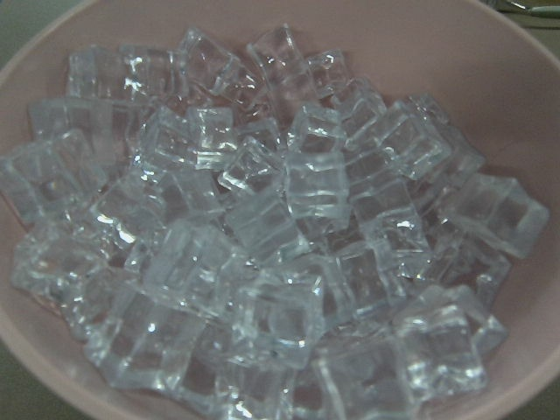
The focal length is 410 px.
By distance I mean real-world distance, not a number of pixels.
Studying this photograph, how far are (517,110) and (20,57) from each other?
18.9 cm

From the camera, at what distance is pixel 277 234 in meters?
0.15

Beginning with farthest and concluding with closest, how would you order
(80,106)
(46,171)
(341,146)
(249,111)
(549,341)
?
1. (249,111)
2. (341,146)
3. (80,106)
4. (46,171)
5. (549,341)

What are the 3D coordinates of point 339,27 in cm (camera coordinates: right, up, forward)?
(2.9, 9.1, 20.1)

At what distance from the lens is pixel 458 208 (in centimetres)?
15.9

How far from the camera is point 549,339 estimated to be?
0.10 meters

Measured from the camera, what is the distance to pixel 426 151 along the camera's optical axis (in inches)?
6.79

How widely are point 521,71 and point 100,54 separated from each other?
0.17 meters

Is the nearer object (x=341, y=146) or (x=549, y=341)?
(x=549, y=341)

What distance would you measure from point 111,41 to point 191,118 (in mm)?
45

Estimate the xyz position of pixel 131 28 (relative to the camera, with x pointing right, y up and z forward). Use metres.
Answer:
(-0.064, 0.079, 0.175)

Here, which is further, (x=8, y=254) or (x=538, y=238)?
(x=538, y=238)

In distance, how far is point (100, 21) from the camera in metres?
0.17

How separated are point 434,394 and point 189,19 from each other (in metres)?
0.18

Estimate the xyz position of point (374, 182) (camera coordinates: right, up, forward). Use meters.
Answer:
(0.039, 0.012, 0.169)

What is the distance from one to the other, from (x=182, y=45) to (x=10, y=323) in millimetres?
146

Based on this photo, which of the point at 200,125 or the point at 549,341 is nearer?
the point at 549,341

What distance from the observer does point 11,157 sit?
0.13 metres

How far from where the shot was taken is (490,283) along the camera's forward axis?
0.477ft

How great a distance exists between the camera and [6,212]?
0.13 m

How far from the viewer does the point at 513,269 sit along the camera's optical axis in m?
0.14

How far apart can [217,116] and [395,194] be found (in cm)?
8.4

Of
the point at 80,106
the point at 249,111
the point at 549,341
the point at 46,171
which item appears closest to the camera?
the point at 549,341
